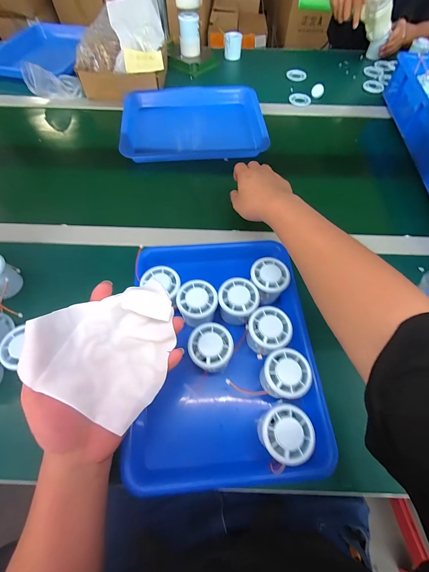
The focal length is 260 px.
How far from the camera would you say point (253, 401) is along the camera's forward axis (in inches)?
14.42

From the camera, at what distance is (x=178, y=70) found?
0.751 meters

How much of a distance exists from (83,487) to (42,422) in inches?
3.07

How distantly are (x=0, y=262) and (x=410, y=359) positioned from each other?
1.711ft

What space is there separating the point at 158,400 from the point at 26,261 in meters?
0.320

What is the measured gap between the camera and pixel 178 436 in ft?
1.113

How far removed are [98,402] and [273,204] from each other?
12.35 inches

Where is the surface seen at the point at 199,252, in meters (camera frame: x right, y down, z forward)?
(-0.026, -0.061, 0.467)

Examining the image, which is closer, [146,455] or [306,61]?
[146,455]

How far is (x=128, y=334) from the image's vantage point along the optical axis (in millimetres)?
272

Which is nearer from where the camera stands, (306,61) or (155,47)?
(155,47)

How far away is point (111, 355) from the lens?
10.61 inches

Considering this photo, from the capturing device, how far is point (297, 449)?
27.9cm

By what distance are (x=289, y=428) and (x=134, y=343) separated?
0.643 ft

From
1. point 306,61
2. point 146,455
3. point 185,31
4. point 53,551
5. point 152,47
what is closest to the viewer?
point 53,551

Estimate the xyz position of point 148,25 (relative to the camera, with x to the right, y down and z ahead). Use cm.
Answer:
(-16.6, -65.5, 64.5)

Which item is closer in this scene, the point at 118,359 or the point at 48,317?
the point at 48,317

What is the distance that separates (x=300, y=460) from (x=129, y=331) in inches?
9.03

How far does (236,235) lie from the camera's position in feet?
1.608

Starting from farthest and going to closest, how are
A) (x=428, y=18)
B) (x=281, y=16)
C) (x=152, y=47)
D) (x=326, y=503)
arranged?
(x=281, y=16)
(x=428, y=18)
(x=152, y=47)
(x=326, y=503)

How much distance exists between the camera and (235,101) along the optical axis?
676mm

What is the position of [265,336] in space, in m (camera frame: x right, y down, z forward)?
(0.066, 0.066, 0.335)

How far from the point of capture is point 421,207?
55.0cm
